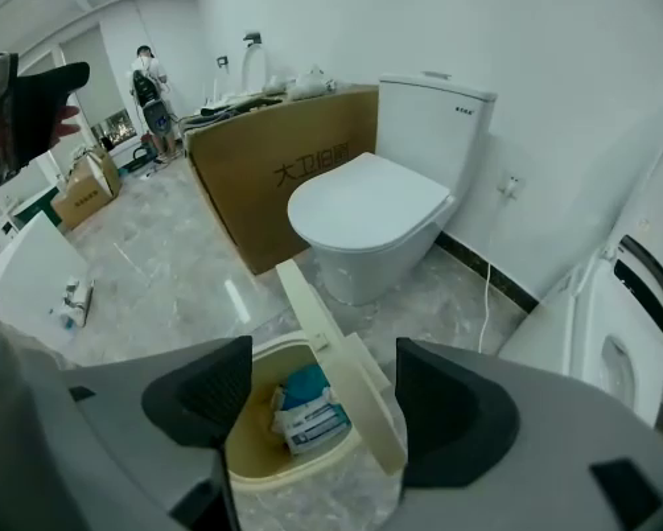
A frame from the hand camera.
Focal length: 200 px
What's the depth of the spot at (225, 272) in this frame?
A) 161.6 centimetres B) 90.7 centimetres C) 28.6 centimetres D) 50.9 centimetres
Answer: B)
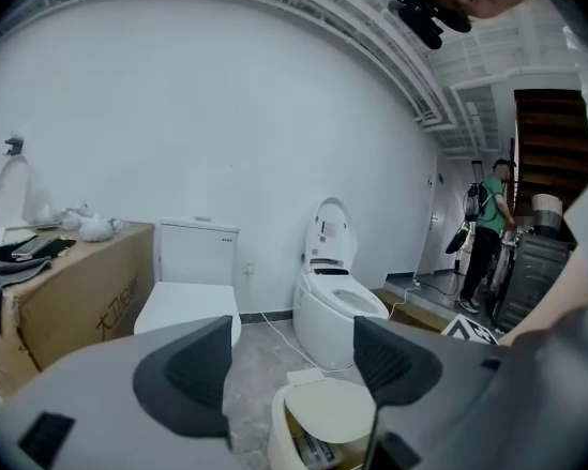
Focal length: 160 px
What's the depth of the spot at (418, 309) in this frame?
A) 123.9 centimetres B) 66.2 centimetres
Answer: A)
